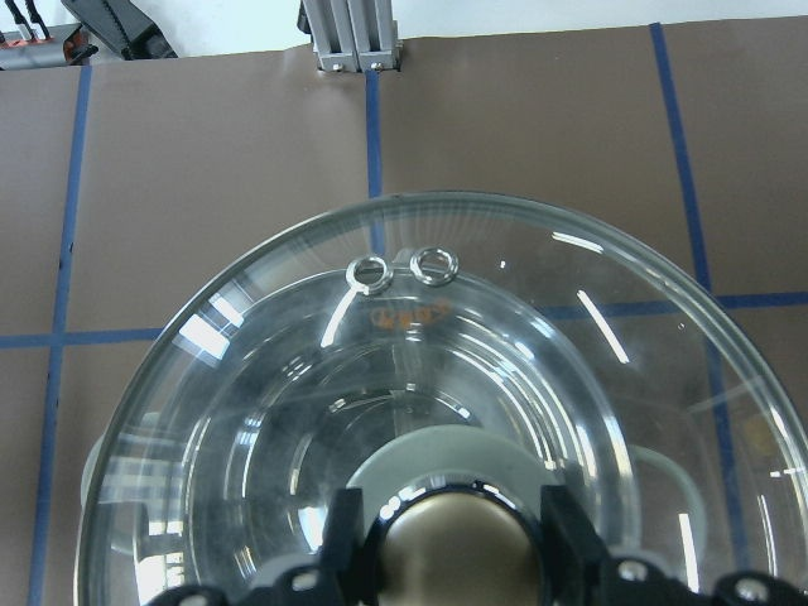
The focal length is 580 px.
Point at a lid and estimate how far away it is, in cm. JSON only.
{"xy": [408, 344], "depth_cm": 24.5}
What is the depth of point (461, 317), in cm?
24.1
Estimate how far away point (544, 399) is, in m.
0.236
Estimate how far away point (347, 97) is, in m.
0.474
